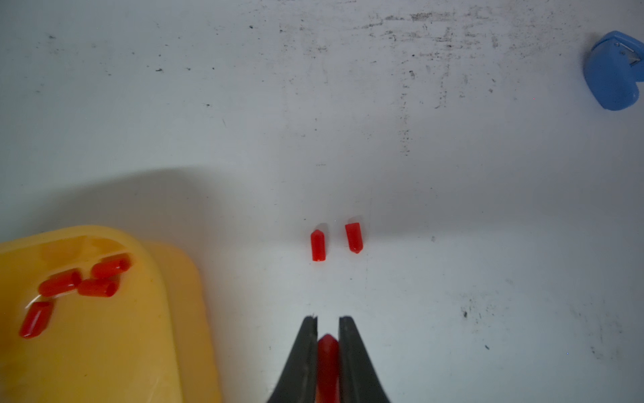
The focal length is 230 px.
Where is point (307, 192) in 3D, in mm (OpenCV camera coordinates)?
(-14, -7, 205)

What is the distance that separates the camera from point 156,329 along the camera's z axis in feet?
0.586

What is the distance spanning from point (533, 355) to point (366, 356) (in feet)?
0.720

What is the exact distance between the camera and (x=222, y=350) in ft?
0.594

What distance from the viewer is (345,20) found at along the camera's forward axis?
236 mm

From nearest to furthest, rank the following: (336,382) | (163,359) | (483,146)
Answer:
(336,382) → (163,359) → (483,146)

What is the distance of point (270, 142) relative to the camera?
0.211 metres

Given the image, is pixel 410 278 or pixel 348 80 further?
pixel 348 80

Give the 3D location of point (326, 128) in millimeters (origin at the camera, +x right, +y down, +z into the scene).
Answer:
(3, -64, 216)

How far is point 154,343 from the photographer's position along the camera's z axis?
6.97 inches

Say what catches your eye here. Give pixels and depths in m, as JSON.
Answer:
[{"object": "white table", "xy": [453, 174], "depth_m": 0.214}, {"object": "storage box", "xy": [104, 348], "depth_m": 0.175}]

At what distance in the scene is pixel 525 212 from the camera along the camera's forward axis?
0.695ft

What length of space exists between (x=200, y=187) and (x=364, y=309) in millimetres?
174

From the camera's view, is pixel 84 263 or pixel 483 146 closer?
pixel 84 263

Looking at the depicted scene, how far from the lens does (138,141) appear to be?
205 millimetres

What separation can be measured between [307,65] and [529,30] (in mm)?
245

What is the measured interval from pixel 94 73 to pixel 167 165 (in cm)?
11.4

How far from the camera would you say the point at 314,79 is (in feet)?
0.734
